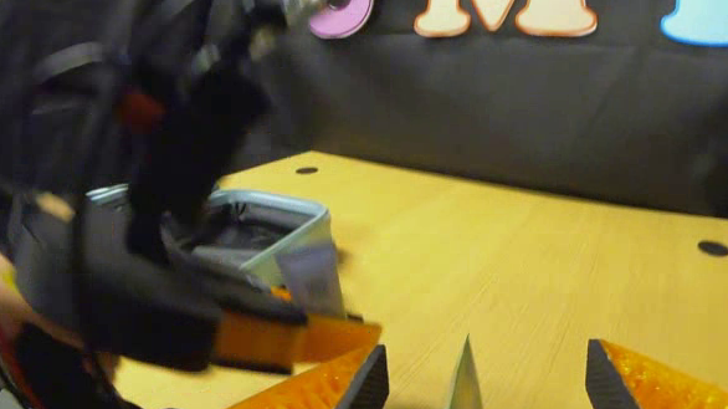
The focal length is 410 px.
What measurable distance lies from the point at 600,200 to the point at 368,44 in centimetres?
64.7

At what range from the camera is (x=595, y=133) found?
0.627 m

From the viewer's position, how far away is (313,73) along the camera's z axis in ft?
3.261

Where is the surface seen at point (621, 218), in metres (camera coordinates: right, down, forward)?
(0.446, 0.035, 0.589)

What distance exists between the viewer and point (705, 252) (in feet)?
1.424

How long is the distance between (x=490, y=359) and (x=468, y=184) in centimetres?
52.7

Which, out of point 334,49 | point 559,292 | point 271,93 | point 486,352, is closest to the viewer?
point 486,352

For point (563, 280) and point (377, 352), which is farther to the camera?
point (563, 280)

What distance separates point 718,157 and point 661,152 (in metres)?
0.118

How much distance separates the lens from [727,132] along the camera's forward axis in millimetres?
472

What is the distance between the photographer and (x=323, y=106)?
101.6 centimetres

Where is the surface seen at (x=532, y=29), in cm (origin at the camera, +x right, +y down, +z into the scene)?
(29.6, -37.6, 62.6)

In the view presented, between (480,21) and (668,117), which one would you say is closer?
(668,117)

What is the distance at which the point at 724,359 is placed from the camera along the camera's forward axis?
25.1cm

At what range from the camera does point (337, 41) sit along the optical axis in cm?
90.6

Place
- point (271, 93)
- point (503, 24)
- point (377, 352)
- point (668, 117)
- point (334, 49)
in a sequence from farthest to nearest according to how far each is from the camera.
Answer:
point (271, 93), point (334, 49), point (503, 24), point (668, 117), point (377, 352)

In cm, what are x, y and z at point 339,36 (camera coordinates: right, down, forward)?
(-8.3, -44.9, 88.8)

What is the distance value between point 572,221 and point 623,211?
118 millimetres

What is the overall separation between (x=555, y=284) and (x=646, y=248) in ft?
0.618

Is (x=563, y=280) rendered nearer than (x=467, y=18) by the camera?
Yes

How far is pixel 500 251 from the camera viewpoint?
0.547 metres

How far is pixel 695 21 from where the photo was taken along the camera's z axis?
440 mm

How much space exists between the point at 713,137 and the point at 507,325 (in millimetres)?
549
